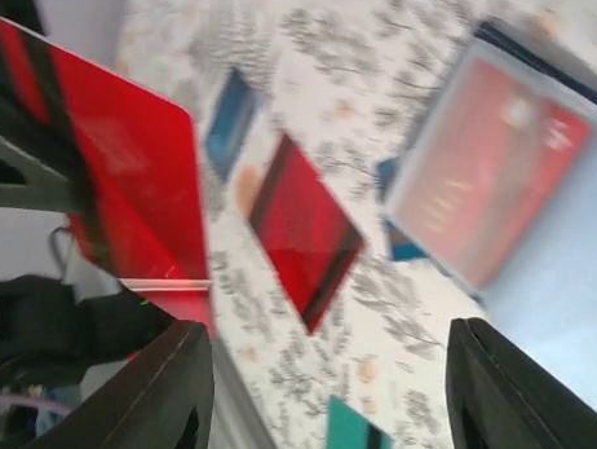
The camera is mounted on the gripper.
Say how far the tool tip is from the red card near (309, 237). Report lengths in m. No need to be exact. Leave out the unit.
Answer: 0.26
Say how far the tool tip is from the teal credit card near (352, 427). Report lengths in m. No need to be exact. Leave out the unit.
Answer: 0.25
